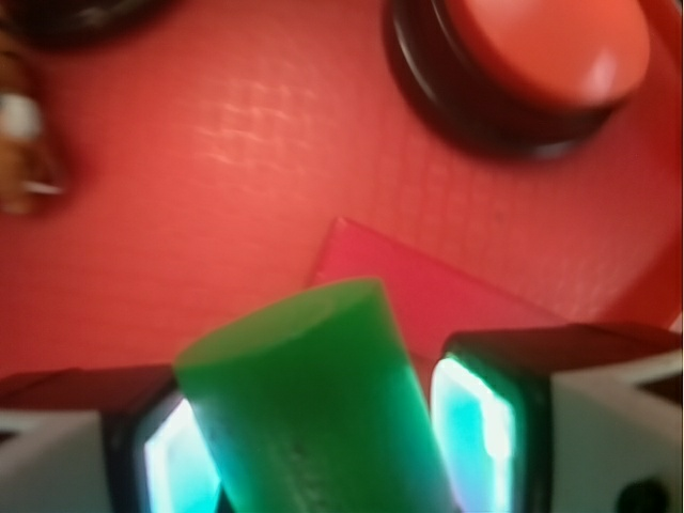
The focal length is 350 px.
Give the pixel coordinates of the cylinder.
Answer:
(321, 407)

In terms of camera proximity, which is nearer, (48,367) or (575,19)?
(575,19)

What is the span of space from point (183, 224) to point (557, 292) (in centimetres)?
13.8

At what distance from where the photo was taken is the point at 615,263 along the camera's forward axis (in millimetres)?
132

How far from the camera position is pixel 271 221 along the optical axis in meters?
0.119

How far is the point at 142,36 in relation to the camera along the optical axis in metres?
0.113

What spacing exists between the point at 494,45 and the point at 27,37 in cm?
14.3

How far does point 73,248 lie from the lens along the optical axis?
0.114 metres

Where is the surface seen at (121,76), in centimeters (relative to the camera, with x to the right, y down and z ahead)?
(-6.8, -6.2, 11.3)

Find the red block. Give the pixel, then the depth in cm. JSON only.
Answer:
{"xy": [428, 289], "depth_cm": 11.9}

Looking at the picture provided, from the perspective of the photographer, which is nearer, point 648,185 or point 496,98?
point 496,98

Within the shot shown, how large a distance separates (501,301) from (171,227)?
4.62 inches

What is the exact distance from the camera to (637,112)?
131mm

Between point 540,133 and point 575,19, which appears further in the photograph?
point 540,133

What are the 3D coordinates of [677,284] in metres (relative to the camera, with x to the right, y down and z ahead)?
(0.150, 0.010, 0.134)

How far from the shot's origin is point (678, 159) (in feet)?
0.440

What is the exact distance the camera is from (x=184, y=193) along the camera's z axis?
4.58 inches

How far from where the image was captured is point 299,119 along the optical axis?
0.389 feet
